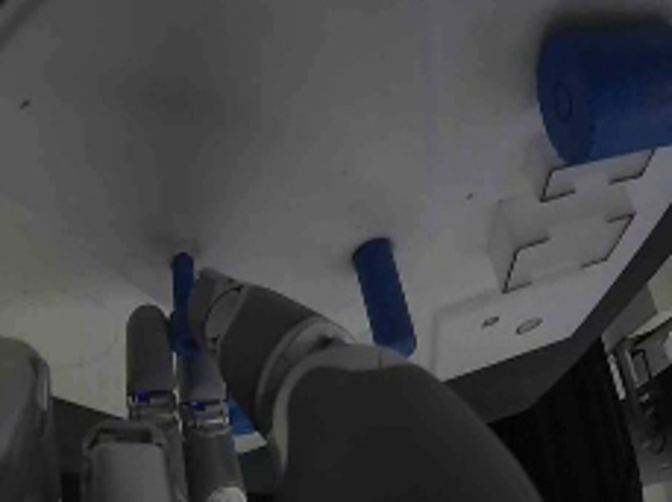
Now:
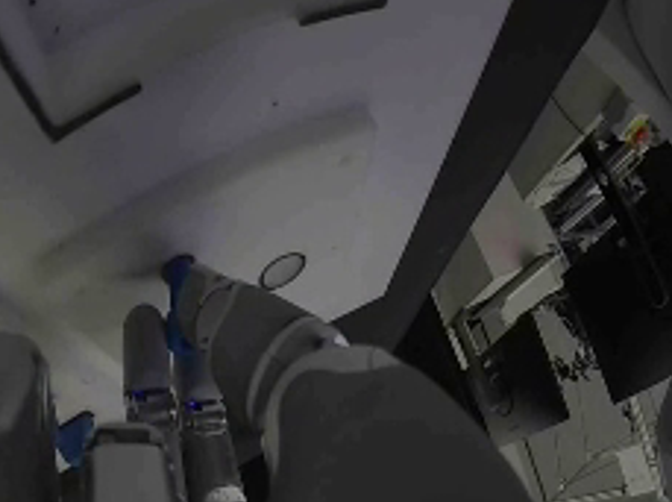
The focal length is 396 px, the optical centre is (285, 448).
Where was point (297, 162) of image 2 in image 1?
[554, 286]
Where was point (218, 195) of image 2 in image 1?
[520, 296]
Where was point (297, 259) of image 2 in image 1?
[536, 320]
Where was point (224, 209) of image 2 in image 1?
[519, 301]
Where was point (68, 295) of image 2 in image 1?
[444, 324]
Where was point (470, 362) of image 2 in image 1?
[628, 393]
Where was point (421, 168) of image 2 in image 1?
[605, 277]
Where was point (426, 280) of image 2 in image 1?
[599, 328]
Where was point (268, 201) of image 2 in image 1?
[536, 298]
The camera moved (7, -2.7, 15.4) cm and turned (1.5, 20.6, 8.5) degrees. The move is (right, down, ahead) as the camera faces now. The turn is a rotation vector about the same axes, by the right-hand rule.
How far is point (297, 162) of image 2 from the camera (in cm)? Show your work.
In image 1: (554, 286)
Lens distortion: too large to triangulate
Depth by eye: about 10.9 cm
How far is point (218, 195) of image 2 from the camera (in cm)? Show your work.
In image 1: (520, 296)
Lens distortion: too large to triangulate
Depth by eye: about 10.5 cm
